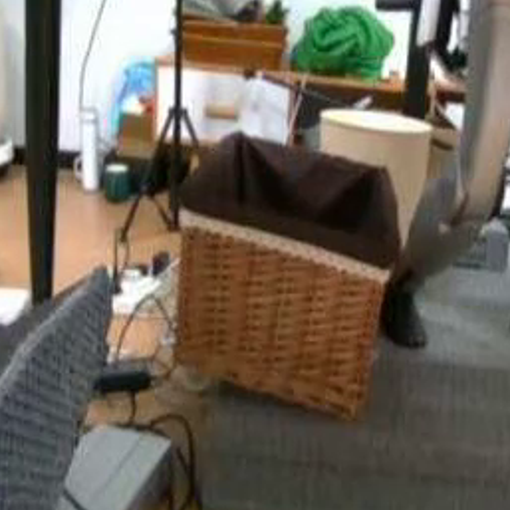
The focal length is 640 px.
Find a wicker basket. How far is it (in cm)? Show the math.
Position in the image: (278, 312)
Edges: (180, 288), (373, 344)
Span in pixels = sqrt((373 - 180)^2 + (344 - 288)^2) = 201 px
Actual span: about 29.0 cm
Depth = focal length * actual span / span in pixels = 640 * 29.0 / 201 = 92.3 cm
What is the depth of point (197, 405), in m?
1.192
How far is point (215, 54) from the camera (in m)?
2.243
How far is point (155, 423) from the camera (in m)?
1.107
